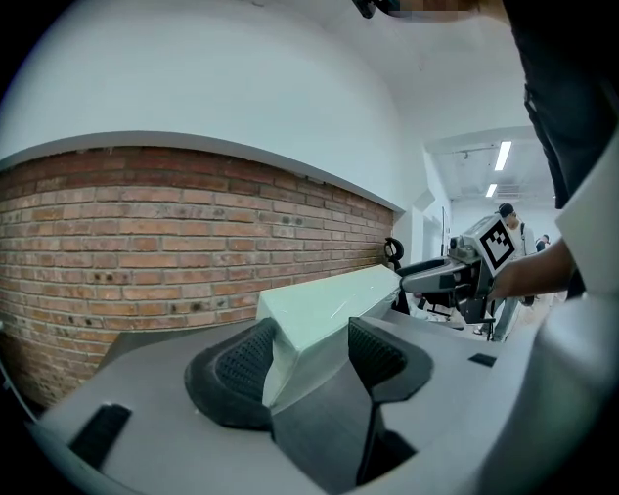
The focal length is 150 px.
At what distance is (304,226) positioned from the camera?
2.456ft

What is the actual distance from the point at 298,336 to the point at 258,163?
69.0 cm

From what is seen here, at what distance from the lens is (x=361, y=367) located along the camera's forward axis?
73 mm

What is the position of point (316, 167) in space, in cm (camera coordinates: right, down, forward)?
(3.0, -35.0, 59.9)

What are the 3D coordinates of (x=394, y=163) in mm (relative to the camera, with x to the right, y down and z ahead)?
(725, -714, 1054)

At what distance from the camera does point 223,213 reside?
522mm

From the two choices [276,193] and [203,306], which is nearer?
[203,306]

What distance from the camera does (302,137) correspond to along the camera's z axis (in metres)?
0.544

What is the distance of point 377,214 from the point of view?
1162mm

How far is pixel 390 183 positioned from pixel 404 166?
1.438ft

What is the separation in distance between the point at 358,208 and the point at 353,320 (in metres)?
1.017

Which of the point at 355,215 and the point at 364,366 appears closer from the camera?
the point at 364,366

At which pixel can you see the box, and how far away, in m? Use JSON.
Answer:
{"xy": [330, 304], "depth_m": 0.111}

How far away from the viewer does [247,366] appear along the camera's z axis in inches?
2.43

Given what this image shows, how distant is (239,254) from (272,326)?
54.5cm

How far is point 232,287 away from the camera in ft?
1.820

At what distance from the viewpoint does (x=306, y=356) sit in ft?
0.278

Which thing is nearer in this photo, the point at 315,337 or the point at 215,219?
the point at 315,337
